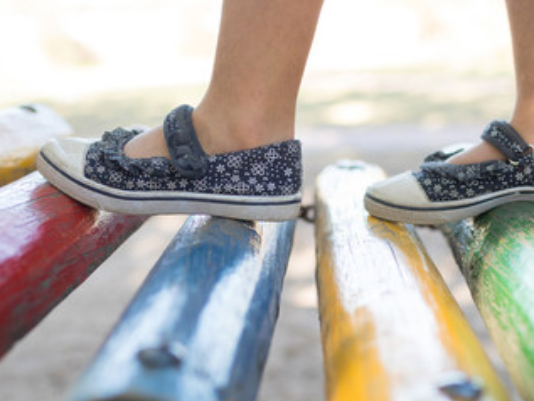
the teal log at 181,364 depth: 684 mm
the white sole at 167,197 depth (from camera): 945 mm
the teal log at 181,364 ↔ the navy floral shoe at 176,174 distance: 280 mm
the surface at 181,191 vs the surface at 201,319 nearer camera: the surface at 201,319
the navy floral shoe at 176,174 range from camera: 941 mm
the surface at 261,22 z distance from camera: 905 mm
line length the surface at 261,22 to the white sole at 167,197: 149 mm
